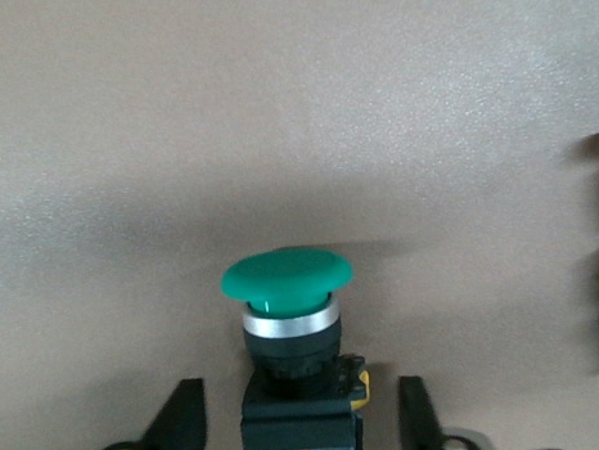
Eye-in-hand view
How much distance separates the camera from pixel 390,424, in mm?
170 mm
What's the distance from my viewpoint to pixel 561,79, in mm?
149 mm
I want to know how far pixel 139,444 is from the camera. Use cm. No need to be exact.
12 cm
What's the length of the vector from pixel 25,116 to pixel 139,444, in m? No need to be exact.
0.11 m
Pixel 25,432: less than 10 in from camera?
Yes
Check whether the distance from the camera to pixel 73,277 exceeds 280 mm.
No
